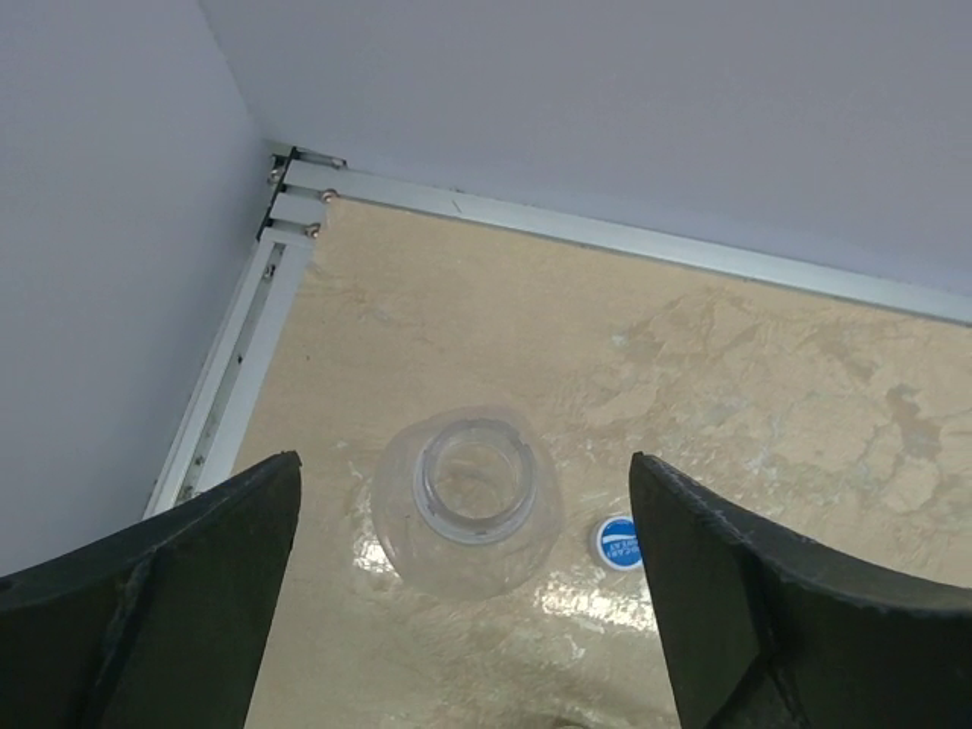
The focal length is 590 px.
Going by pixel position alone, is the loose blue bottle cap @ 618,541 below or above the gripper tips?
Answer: Below.
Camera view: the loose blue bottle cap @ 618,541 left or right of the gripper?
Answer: Right.
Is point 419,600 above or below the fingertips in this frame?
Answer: Below.
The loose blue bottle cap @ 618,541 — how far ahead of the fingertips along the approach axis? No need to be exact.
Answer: 6 cm.
